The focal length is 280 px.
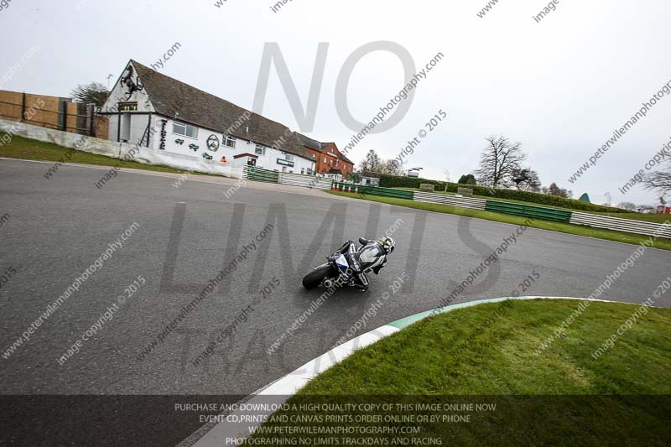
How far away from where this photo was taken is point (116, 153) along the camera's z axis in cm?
2094

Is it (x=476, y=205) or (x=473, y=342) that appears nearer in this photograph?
(x=473, y=342)

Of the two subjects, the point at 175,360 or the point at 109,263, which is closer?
the point at 175,360

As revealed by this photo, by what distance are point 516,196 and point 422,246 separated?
40.1m

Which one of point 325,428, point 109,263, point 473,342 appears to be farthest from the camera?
point 109,263

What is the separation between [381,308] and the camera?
4340mm

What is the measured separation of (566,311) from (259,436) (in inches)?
197

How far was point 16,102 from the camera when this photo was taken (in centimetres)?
2203

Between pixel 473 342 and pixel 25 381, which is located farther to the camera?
pixel 473 342

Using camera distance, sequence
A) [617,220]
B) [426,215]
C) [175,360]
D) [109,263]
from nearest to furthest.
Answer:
[175,360] → [109,263] → [426,215] → [617,220]

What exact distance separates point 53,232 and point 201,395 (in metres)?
5.07

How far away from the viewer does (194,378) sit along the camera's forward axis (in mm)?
2482

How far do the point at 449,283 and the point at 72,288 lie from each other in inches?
237

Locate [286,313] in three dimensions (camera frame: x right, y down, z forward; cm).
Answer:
(-67, 122, 383)

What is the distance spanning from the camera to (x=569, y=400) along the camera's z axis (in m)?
2.50

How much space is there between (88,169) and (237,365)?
1641 cm

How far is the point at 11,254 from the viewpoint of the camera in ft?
13.5

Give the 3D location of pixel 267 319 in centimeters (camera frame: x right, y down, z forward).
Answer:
(-88, 123, 361)

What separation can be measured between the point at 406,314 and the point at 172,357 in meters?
3.00

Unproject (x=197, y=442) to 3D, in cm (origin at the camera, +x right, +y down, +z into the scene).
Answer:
(-92, 146, 188)

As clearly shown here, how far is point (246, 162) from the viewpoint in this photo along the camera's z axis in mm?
34844

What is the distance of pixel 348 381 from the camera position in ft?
8.28

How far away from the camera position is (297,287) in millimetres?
4668
